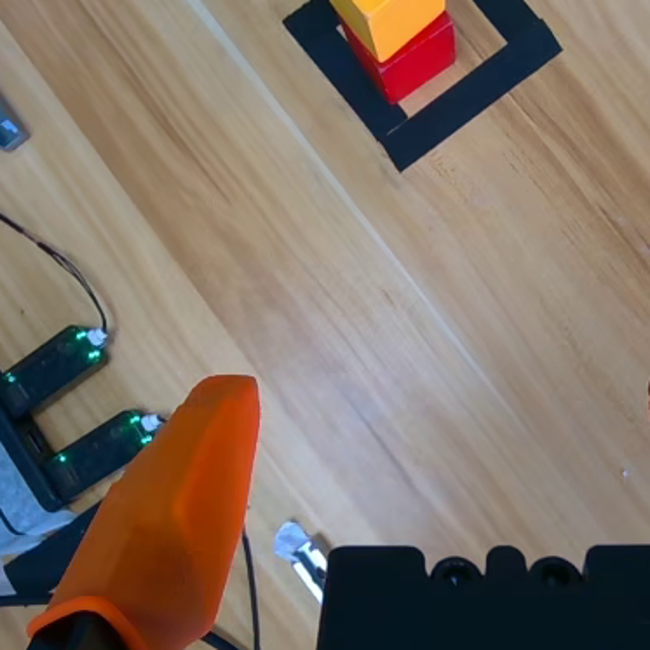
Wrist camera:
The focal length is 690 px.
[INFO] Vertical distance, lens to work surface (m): 0.341
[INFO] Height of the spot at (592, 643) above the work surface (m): 0.269
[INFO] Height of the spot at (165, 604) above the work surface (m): 0.247
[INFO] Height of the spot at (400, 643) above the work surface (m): 0.270
